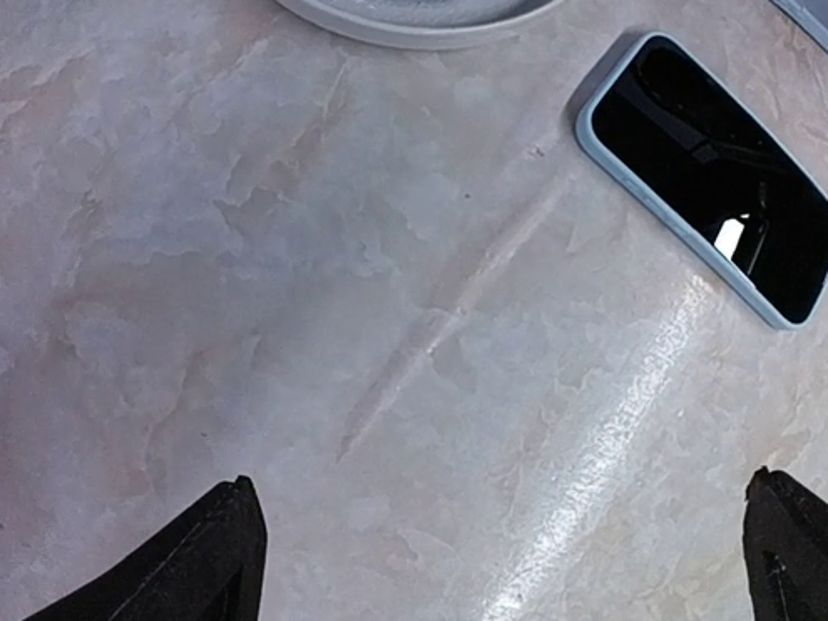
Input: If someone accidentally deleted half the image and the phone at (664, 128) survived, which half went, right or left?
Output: left
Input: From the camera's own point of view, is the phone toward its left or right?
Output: right
